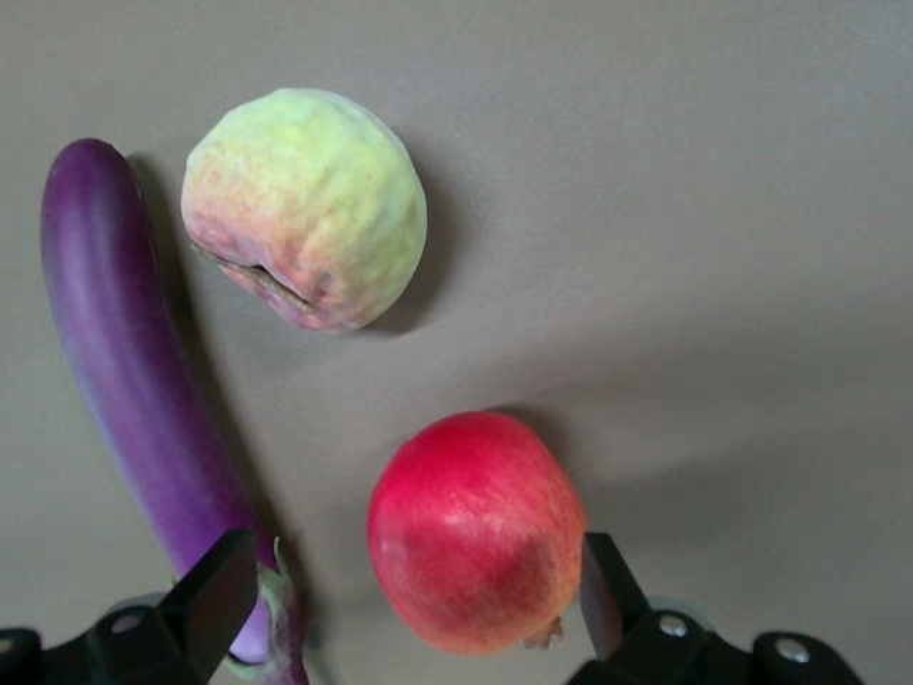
Prompt: is the purple eggplant left or right of the red fruit at x=477, y=524 in this picture? Format: JSON
Response: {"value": "left"}

Prompt: Is the red fruit at x=477, y=524 narrow enough to fit in the gripper, which opens to 30 mm? Format: JSON
Response: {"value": false}

Prompt: Tell me whether the red fruit at x=477, y=524 needs to go down or up in the image to reach the purple eggplant. Format: JSON
Response: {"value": "up"}

